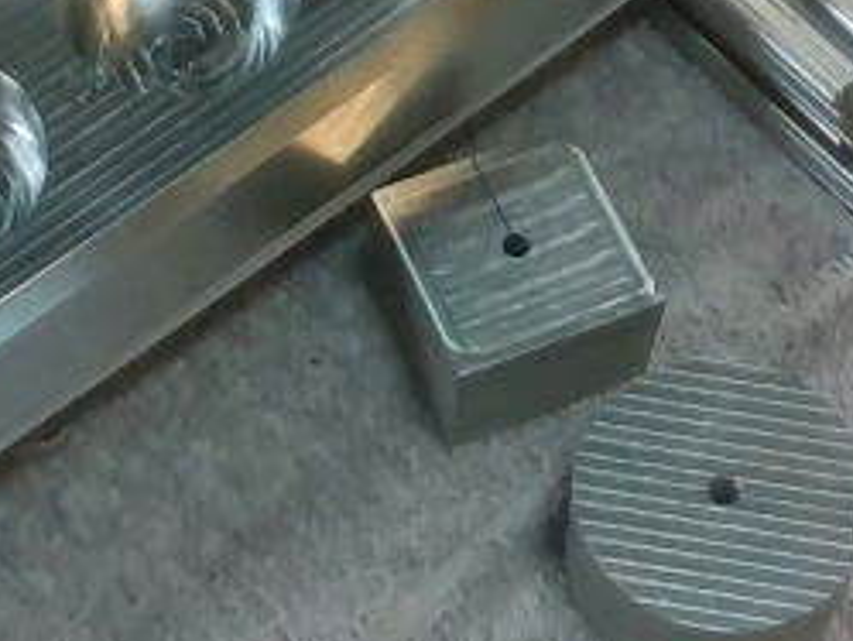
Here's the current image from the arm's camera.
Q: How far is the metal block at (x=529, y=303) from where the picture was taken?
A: Roughly 35.6cm.
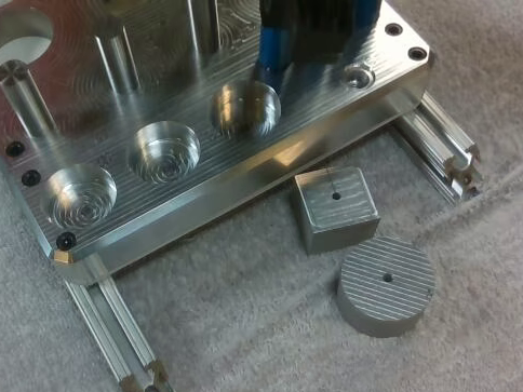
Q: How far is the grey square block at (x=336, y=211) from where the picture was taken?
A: Roughly 37.2cm.
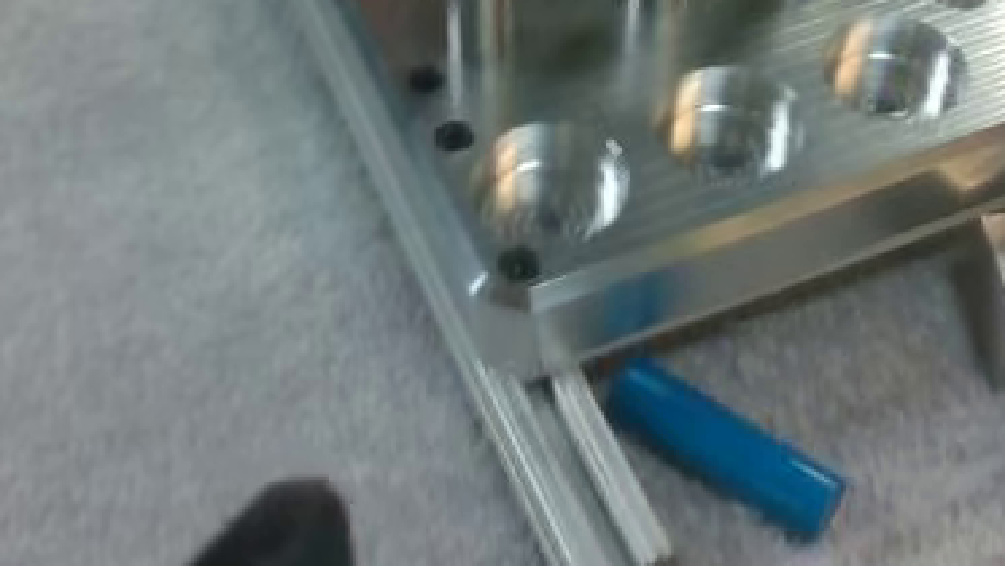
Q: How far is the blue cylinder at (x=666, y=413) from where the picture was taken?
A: Roughly 42.8cm.
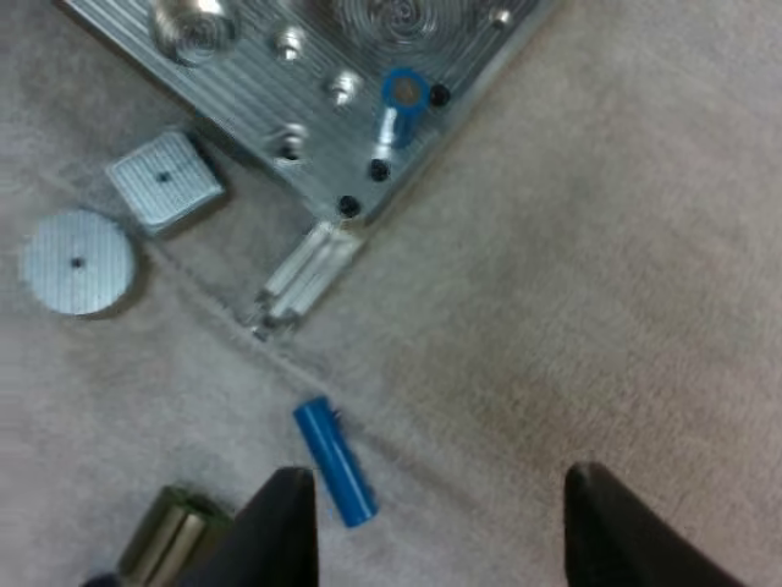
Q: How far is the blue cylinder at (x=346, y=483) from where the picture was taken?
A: Roughly 36.9cm.
